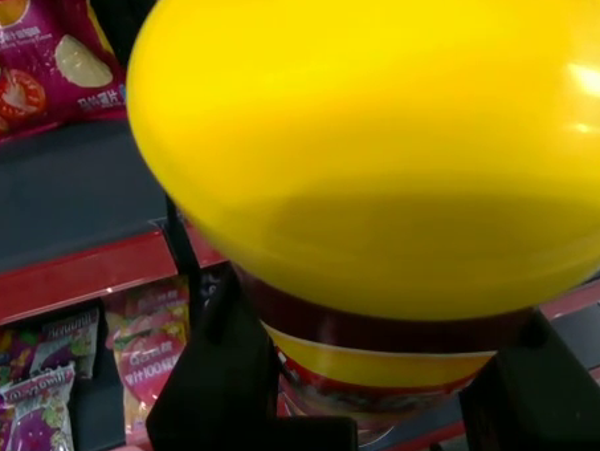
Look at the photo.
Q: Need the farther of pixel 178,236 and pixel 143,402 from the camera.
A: pixel 143,402
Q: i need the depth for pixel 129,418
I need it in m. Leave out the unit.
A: 0.653
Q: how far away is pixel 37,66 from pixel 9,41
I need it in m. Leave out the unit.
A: 0.028
